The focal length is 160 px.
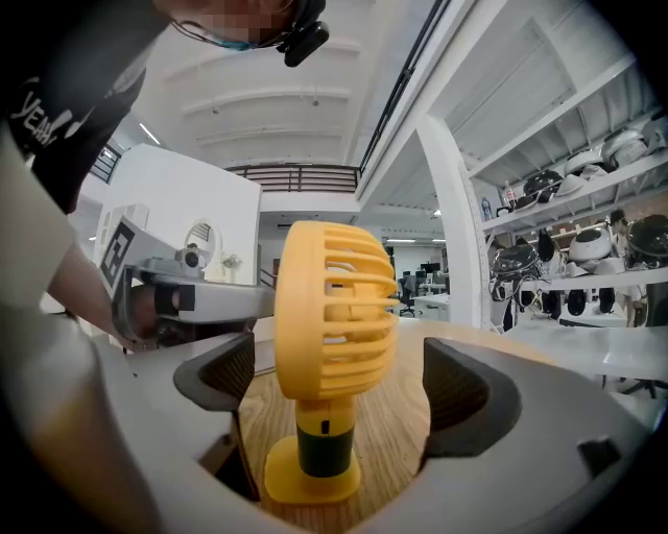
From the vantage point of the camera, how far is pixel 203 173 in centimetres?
169.3

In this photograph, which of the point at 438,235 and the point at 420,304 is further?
the point at 438,235

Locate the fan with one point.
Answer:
[335,323]

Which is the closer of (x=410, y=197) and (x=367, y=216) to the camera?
(x=410, y=197)

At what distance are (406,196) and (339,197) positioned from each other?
1550mm

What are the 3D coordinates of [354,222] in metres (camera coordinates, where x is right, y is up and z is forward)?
(0.589, 1.196, 4.703)

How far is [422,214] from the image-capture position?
383.2cm

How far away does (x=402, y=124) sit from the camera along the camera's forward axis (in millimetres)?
1481

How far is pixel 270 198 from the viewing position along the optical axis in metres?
3.378

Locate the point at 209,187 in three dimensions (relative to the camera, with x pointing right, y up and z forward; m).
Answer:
(-1.714, 1.018, 1.692)

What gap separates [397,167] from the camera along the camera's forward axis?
202.2 centimetres

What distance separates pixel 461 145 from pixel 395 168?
43.08 inches

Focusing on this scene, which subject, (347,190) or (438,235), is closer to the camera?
(347,190)

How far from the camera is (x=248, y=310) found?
0.104 m

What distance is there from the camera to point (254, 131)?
4537 mm

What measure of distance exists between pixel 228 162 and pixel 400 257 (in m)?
8.568

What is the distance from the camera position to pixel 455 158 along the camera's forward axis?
1027mm

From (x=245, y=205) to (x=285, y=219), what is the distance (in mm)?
2591
